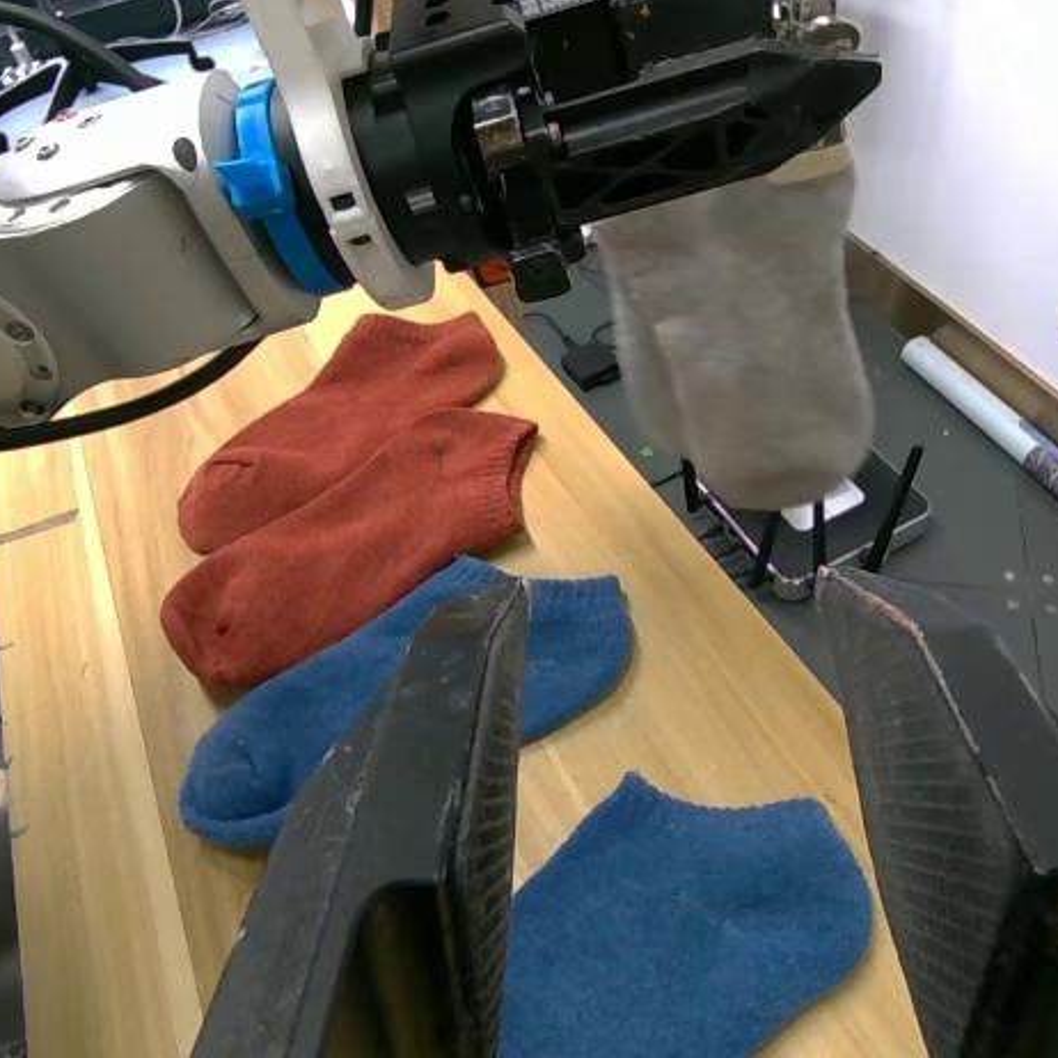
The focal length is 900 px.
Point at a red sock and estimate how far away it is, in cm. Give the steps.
Position in the image: (397, 369)
Edges: (179, 503), (480, 323)
Span in the image = √((480 - 179)² + (503 - 323)²) = 351 px
Actual span ≈ 17.2 cm
Distance = focal length × actual span / span in the image = 900 × 17.2 / 351 = 44.1 cm
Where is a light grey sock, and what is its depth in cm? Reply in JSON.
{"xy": [685, 262], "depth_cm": 24.7}
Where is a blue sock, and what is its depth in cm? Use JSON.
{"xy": [269, 743], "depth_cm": 31.8}
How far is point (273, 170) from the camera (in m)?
0.19
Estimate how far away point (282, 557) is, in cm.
37.8
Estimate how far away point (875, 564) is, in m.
1.08
